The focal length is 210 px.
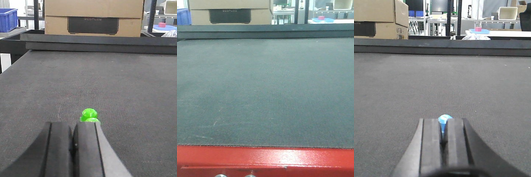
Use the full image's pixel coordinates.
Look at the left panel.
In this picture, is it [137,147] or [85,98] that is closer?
[137,147]

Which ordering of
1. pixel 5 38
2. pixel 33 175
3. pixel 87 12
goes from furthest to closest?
1. pixel 5 38
2. pixel 87 12
3. pixel 33 175

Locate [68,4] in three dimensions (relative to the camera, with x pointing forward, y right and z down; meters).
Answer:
(0.951, -0.090, -0.388)

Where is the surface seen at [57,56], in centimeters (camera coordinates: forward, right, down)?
(94.0, -14.1, -14.7)

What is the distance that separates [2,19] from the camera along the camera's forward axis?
4.929 feet

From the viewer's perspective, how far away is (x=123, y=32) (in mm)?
1011

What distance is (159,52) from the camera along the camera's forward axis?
1.05 m

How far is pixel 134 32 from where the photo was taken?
101.5 cm

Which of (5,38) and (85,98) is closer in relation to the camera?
(85,98)

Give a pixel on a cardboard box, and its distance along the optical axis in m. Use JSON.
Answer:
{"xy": [92, 10], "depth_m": 0.965}

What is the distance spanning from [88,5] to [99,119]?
0.67 metres

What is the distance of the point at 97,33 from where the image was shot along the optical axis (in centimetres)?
101.0

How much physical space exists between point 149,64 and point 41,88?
0.47 metres

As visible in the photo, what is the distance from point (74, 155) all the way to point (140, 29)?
3.476 ft

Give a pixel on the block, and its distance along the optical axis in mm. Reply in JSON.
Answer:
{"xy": [89, 114], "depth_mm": 345}

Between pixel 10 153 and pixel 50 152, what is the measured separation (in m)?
0.28

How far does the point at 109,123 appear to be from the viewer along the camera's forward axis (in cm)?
43.8

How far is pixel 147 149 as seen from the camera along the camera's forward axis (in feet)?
1.23

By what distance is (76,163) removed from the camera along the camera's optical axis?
3.23 inches
